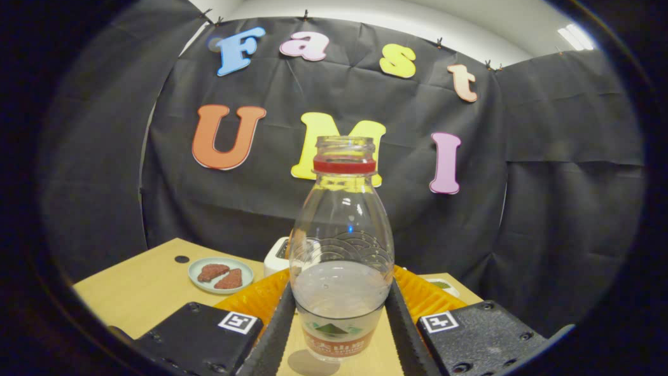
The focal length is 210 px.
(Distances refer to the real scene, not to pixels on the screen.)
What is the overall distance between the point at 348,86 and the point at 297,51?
1.115 ft

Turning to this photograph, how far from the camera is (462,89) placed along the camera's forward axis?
84.0 centimetres

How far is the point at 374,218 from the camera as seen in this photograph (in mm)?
97

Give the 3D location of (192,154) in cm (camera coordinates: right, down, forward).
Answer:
(-58.6, -15.4, 71.0)

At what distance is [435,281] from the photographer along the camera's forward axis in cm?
60.0

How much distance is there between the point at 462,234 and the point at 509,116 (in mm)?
829

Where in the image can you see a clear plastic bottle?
[341, 249]

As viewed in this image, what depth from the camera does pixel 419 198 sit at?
77.9 cm

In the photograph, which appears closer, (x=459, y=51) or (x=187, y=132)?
(x=187, y=132)

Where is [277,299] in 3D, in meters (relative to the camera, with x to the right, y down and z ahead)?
(-0.030, 0.068, 0.093)

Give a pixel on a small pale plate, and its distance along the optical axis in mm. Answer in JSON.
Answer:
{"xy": [221, 275], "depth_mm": 484}

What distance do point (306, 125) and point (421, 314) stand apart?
781mm

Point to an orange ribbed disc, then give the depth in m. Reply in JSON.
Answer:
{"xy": [420, 296], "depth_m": 0.088}

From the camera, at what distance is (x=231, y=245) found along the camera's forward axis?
0.713 meters

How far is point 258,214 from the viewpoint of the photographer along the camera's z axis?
2.355ft

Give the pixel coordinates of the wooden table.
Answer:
(144, 290)

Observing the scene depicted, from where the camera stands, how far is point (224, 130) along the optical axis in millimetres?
728

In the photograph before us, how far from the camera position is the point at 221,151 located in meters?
0.723

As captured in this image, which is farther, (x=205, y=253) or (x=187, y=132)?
(x=187, y=132)

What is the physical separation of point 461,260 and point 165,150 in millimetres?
1509

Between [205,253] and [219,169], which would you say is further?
[219,169]
